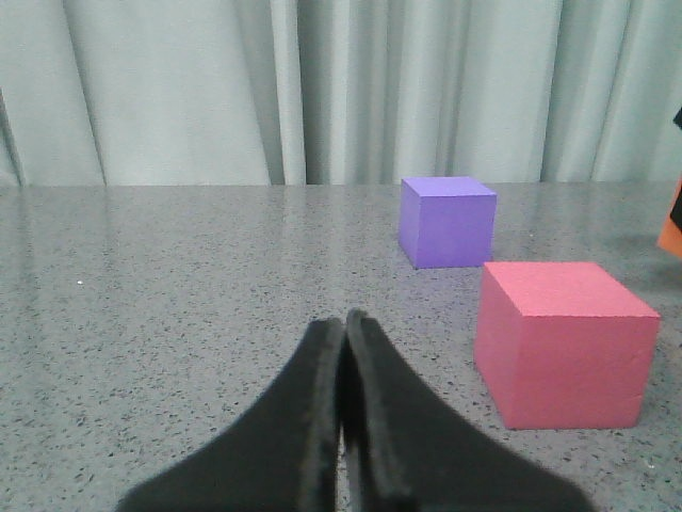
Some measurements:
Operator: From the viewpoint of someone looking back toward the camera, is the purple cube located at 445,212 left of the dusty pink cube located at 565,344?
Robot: No
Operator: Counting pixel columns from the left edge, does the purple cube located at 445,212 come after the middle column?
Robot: Yes
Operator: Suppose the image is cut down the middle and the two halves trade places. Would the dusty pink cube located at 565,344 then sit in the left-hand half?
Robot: Yes
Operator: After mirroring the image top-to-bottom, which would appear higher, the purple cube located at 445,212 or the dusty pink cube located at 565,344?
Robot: The dusty pink cube
